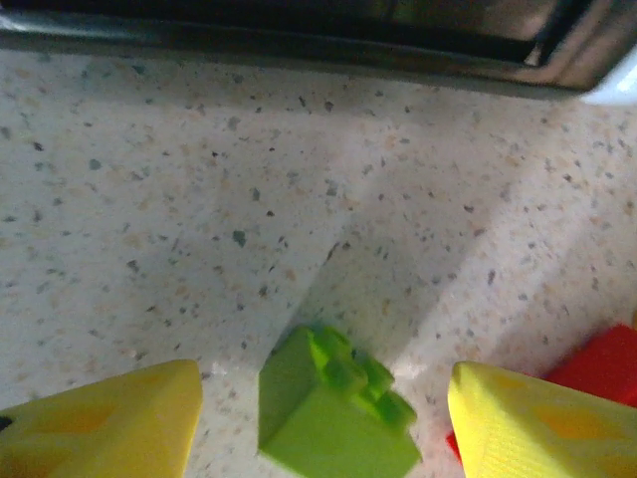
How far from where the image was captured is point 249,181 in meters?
0.099

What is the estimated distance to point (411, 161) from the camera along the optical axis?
0.339 ft

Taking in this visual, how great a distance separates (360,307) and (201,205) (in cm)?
5.1

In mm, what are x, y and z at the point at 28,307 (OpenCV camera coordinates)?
(-73, 17, 97)

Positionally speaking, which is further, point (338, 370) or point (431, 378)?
point (431, 378)

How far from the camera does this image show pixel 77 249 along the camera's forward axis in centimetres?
9.6

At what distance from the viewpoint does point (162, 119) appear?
93 mm

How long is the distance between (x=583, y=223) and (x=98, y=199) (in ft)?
0.441

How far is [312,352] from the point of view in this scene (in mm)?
91

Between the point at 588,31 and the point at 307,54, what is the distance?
1.85 inches

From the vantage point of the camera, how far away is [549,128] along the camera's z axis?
0.107 metres

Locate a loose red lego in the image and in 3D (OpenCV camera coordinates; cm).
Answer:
(601,363), at (8.1, 3.6, 11.0)

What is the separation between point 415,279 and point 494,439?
48 mm

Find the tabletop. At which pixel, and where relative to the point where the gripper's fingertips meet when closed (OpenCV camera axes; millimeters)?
(149, 200), offset (-43, -44, 3)

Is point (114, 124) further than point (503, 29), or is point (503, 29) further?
point (114, 124)

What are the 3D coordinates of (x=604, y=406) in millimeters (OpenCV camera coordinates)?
(50, 29, 67)

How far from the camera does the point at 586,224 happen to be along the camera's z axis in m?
0.114

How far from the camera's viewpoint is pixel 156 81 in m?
0.092
